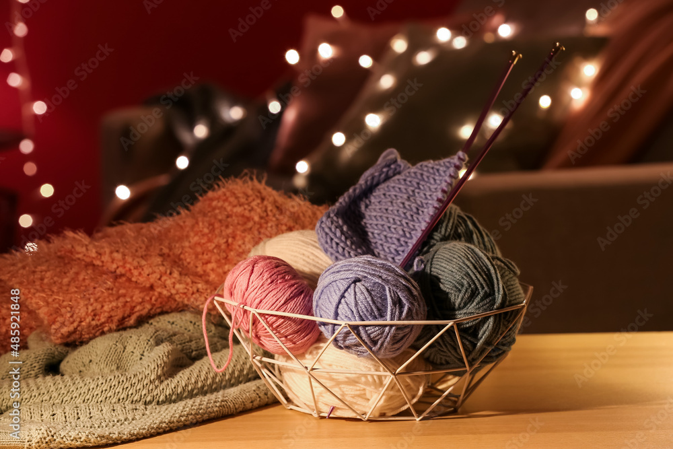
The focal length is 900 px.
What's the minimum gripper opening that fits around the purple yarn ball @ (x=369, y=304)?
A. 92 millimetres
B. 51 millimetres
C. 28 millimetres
A

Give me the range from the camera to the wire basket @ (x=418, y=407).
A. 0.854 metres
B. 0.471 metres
A

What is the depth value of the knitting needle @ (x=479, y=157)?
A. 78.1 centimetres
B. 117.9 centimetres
A

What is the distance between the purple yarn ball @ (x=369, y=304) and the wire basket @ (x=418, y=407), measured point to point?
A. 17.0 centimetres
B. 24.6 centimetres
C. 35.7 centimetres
A

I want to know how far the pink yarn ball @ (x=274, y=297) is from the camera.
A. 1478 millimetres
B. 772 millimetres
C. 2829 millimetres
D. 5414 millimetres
B

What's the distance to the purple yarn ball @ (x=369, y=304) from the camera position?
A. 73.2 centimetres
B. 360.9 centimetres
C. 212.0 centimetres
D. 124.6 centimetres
A

